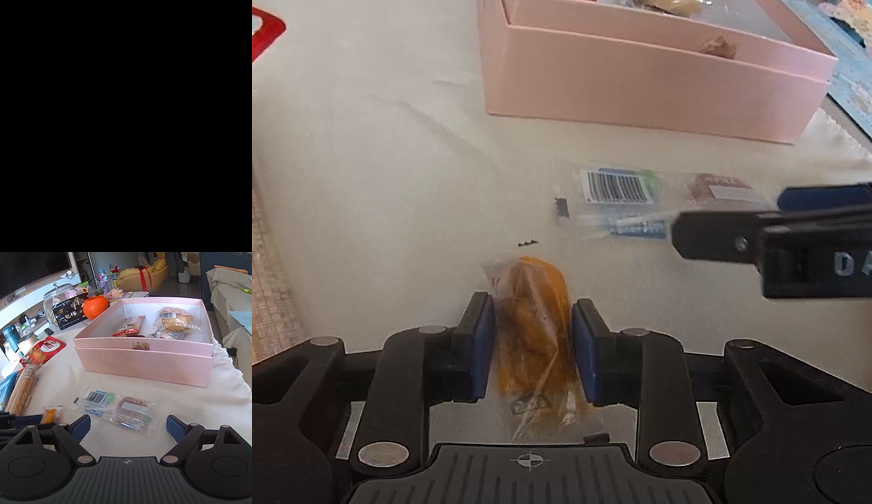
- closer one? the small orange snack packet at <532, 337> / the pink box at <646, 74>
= small orange snack packet
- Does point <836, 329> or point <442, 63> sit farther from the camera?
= point <442, 63>
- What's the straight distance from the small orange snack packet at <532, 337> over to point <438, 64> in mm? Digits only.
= 177
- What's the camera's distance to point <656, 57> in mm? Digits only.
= 222
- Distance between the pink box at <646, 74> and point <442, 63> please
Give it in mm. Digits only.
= 112
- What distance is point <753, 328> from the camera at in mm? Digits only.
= 196
